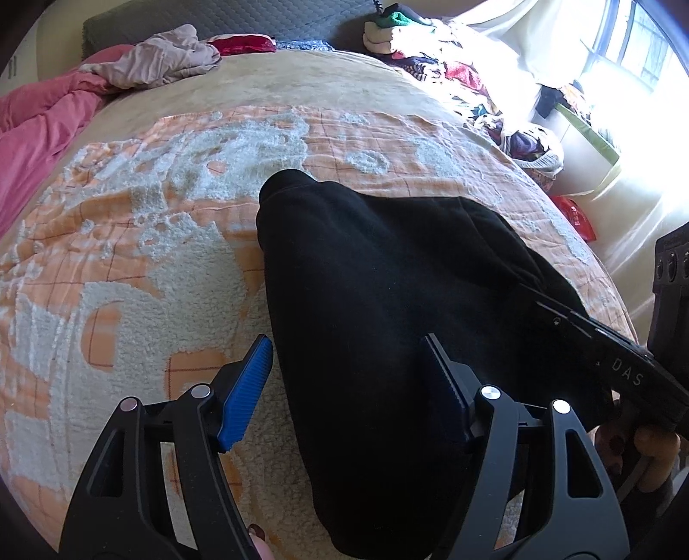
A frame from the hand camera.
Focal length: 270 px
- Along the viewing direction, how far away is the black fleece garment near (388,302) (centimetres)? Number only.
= 13.3
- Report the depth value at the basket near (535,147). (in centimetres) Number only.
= 100.4
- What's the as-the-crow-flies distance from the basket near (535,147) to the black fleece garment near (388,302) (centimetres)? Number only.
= 148.0
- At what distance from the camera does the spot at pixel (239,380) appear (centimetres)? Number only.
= 8.1
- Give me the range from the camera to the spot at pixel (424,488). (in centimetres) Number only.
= 7.8
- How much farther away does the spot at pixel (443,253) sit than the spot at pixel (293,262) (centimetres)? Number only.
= 2.9
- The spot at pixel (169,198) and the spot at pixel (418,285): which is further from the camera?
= spot at pixel (169,198)
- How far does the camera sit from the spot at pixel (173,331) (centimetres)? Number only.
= 15.7
